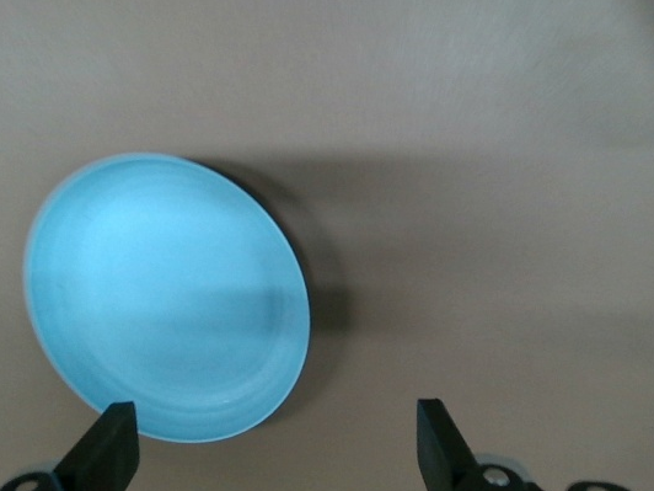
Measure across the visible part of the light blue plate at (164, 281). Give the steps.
Physical size: about 20.5 cm
Edges: (33, 226), (302, 367)
Size in pixels = sqrt((302 - 33)^2 + (367 - 226)^2) = 304 px
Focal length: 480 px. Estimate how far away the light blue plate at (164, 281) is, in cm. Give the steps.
Distance = focal length * physical size / size in pixels = 480 * 20.5 / 304 = 32.4 cm
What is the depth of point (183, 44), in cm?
29.1
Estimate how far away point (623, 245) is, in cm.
26.9
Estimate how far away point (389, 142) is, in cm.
28.1
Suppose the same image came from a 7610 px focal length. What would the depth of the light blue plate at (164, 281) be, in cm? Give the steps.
Distance = focal length * physical size / size in pixels = 7610 * 20.5 / 304 = 513.2 cm
